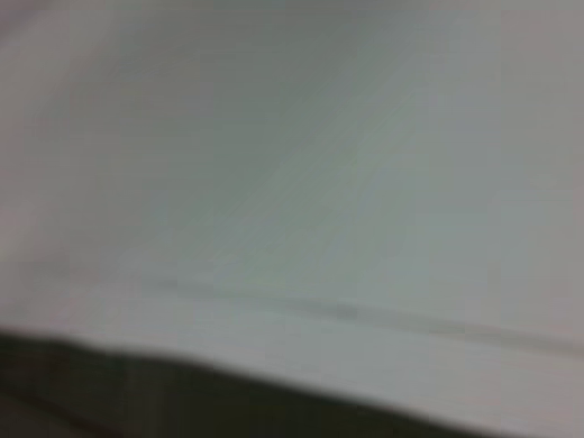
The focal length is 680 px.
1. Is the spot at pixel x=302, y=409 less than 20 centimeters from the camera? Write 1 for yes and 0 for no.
0
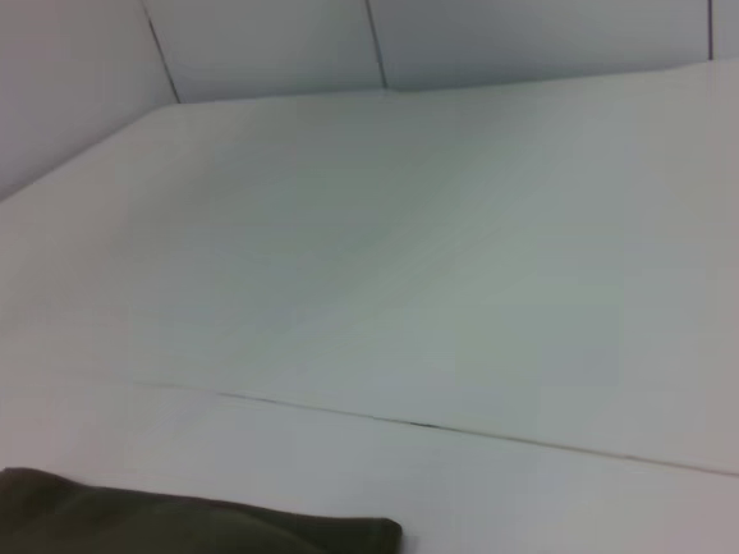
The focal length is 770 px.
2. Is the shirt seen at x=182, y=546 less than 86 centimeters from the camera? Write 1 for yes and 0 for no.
1
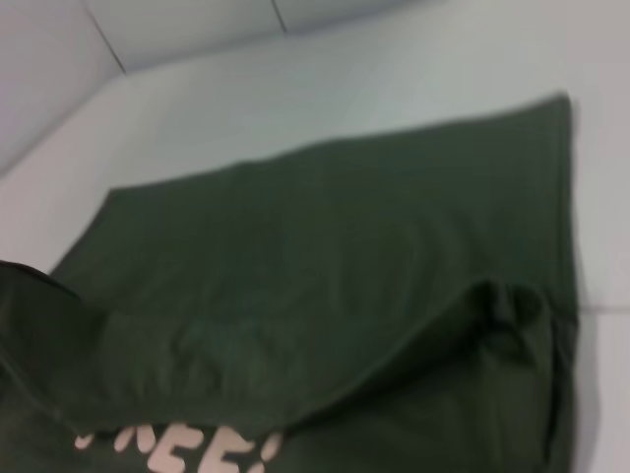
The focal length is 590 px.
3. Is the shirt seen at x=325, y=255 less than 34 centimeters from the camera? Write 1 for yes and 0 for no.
0
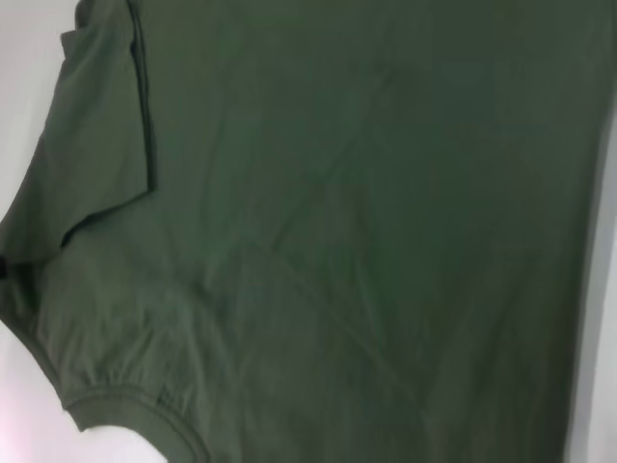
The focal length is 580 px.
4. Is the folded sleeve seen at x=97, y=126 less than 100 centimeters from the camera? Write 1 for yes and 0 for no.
1
